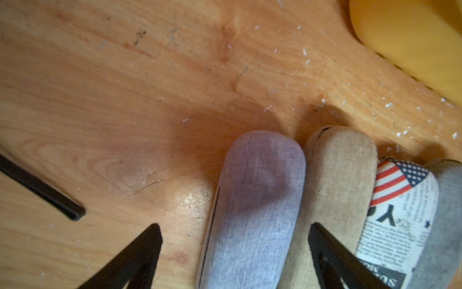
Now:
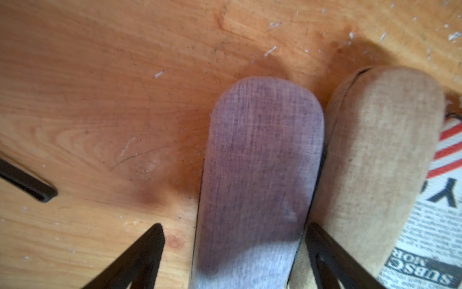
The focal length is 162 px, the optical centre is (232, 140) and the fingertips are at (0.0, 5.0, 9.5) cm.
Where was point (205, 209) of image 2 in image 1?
[220, 226]
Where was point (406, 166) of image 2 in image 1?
[355, 195]
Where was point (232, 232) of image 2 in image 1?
[239, 244]
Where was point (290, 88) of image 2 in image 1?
[283, 140]
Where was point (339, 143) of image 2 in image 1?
[311, 178]
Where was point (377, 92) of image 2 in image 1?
[333, 145]
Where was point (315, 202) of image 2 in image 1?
[297, 222]
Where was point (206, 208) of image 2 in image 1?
[221, 225]
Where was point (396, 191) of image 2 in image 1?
[350, 213]
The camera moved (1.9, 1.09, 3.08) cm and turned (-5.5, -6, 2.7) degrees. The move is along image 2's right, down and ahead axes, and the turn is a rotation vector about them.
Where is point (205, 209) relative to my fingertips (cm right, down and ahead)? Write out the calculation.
Match in image 1: (220, 226)
Lens distortion: small
Corrected for the turn = (220, 226) rotated by (5.5, 6, -2.7) degrees = (241, 207)
Shift in x = 241 - 205 = 36 px
Pixels from centre = 241 - 232 = 9 px
Depth = (focal length · move right - pixels from centre · move ahead) / shift = (162 · 1.9 - 9 · 3.08) / 36 = (307.8 - 27.72) / 36 = 280.08 / 36 = 7.8 cm
Right of the camera ≈ -1.3 cm
Down from the camera ≈ 3.1 cm
Offset = (right, down, depth) - fingertips = (-1.3, 3.1, 7.8) - (0.0, 5.0, 9.5) = (-1.3, -1.9, -1.7) cm
Would the fingertips close on that exact spot? no
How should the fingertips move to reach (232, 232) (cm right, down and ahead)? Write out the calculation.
Match in image 1: (239, 244)
Lens distortion: small
Corrected for the turn = (239, 244) rotated by (5.5, 6, -2.7) degrees = (260, 223)
Shift in x = 260 - 232 = 28 px
Pixels from centre = 260 - 232 = 28 px
Depth = (focal length · move right - pixels from centre · move ahead) / shift = (162 · 1.9 - 28 · 3.08) / 28 = (307.8 - 86.24) / 28 = 221.56 / 28 = 7.9 cm
Right of the camera ≈ 0.0 cm
Down from the camera ≈ 4.2 cm
Offset = (right, down, depth) - fingertips = (0.0, 4.2, 7.9) - (0.0, 5.0, 9.5) = (0.0, -0.8, -1.6) cm
Would the fingertips close on that exact spot? maybe
